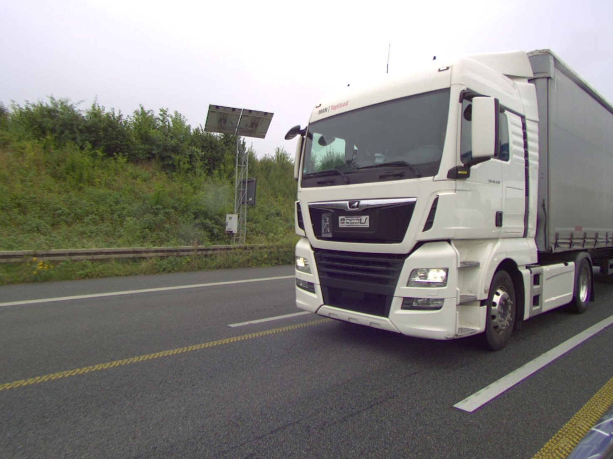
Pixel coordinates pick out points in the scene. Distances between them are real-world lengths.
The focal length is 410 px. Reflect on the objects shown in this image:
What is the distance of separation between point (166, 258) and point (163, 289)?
3948 millimetres

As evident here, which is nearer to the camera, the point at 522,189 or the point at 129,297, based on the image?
the point at 522,189

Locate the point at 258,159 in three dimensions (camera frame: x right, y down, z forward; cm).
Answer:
(-359, -501, 3023)

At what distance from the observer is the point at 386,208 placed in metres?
4.85

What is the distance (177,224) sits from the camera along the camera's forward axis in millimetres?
18108

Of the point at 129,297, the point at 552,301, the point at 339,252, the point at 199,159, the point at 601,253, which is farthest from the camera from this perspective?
the point at 199,159

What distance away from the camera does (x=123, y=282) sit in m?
10.1

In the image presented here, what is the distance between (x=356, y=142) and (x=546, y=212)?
9.81 feet

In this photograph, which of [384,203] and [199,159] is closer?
[384,203]

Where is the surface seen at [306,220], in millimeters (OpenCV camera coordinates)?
(1, -126, 5866)

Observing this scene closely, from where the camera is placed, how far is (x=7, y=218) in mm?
13606

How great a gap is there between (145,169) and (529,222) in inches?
778

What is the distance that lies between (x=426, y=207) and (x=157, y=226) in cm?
1437

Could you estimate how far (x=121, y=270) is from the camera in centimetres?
1168

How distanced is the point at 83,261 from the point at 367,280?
9.19 m

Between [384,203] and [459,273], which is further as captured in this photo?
[384,203]

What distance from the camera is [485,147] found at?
4.40 m

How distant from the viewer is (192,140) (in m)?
23.8

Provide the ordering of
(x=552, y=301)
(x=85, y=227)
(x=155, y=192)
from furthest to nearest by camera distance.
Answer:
(x=155, y=192), (x=85, y=227), (x=552, y=301)

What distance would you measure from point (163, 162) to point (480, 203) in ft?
67.5

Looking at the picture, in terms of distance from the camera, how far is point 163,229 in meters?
16.8

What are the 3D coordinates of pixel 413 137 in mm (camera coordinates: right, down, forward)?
(1770, -1493, 7049)

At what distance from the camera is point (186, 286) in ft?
31.7
